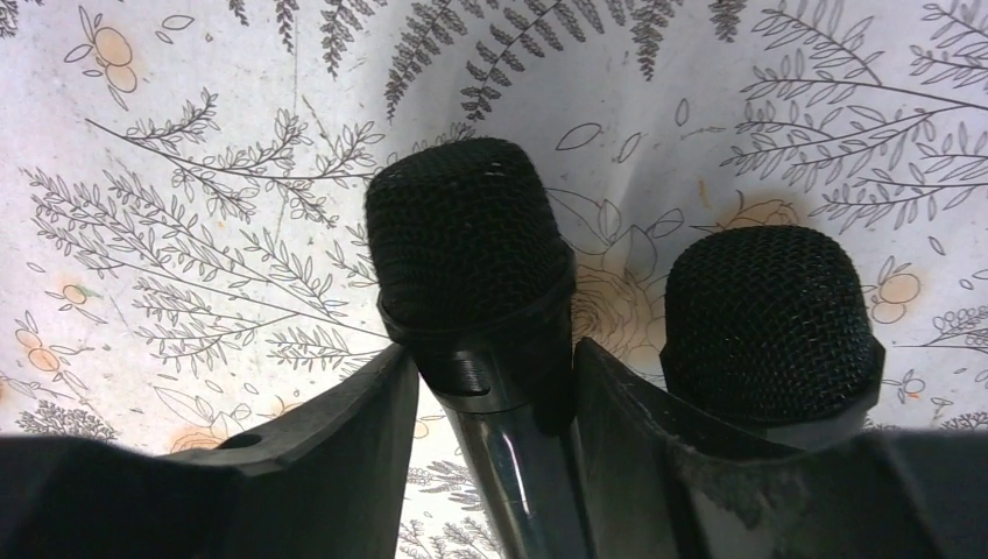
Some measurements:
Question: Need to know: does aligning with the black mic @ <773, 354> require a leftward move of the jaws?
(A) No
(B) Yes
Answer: (A)

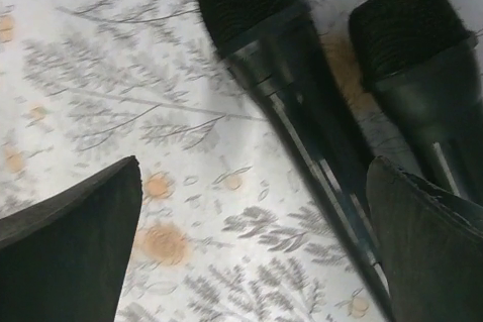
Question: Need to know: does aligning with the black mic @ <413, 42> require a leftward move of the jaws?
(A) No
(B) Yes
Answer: (A)

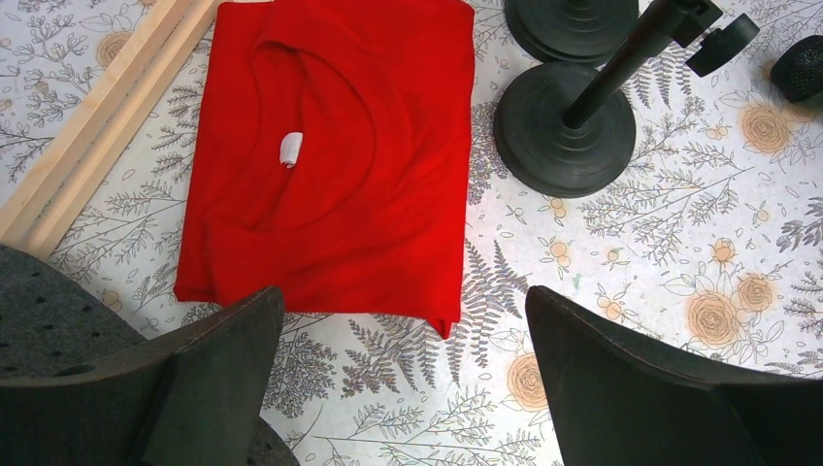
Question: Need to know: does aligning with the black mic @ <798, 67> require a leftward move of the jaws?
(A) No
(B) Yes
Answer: (A)

